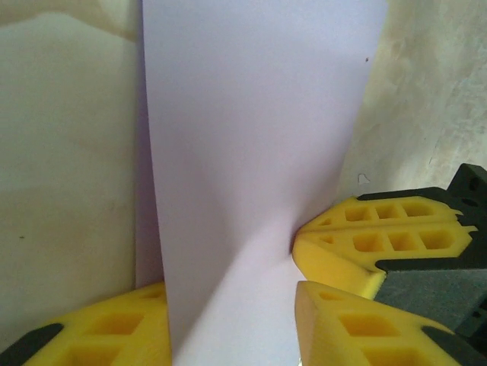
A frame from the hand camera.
**Question:** fingers to the paper at pixel (251, 137) how far
Report lengths in inches. Return JSON.
**Answer:** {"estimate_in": 2}

